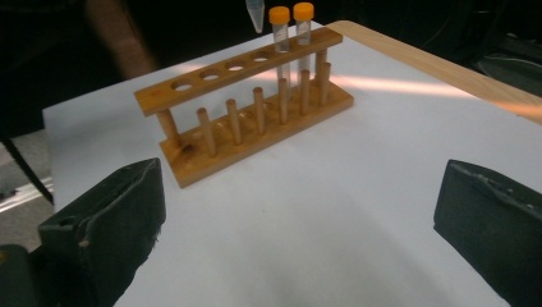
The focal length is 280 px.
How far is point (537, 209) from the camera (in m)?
0.06
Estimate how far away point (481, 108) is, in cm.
35.0
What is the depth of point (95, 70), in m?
1.07
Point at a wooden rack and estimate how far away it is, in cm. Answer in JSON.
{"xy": [203, 150], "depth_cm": 30.7}
